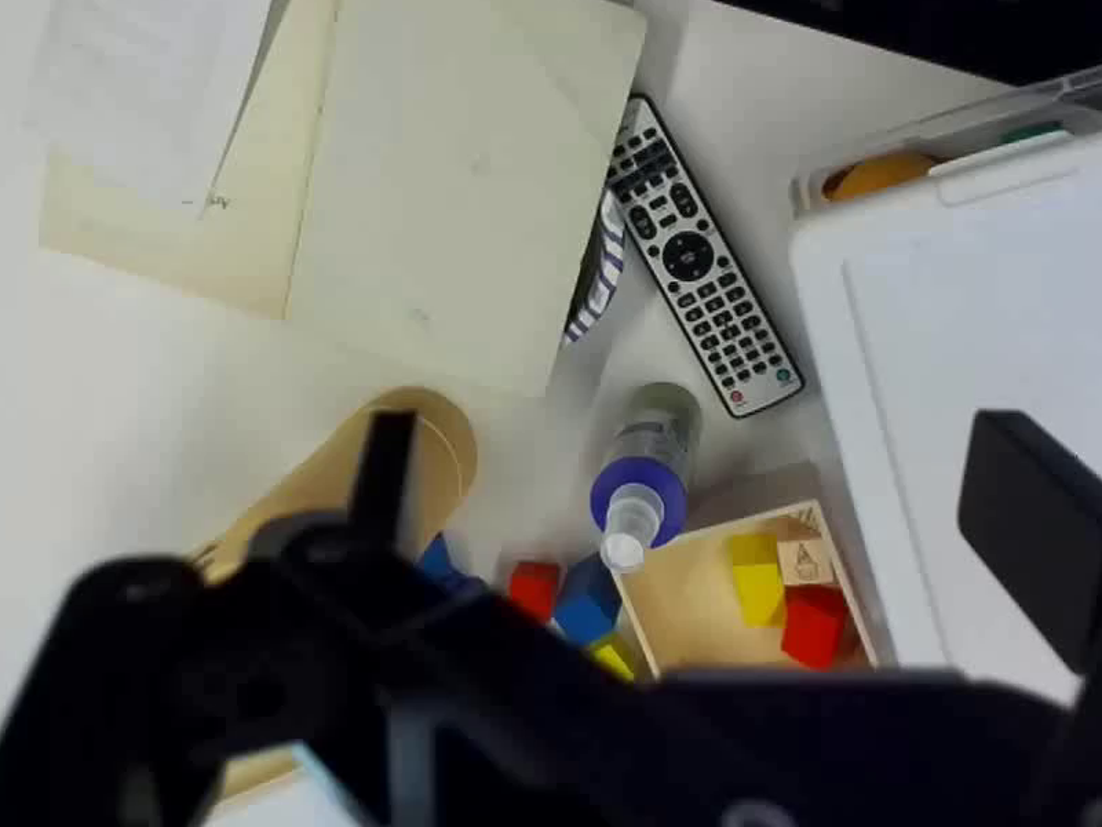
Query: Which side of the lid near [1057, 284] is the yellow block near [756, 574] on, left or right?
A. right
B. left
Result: B
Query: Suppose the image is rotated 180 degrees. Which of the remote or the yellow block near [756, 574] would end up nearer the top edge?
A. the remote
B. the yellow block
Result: B
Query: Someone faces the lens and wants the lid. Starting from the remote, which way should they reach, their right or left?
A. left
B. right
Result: A
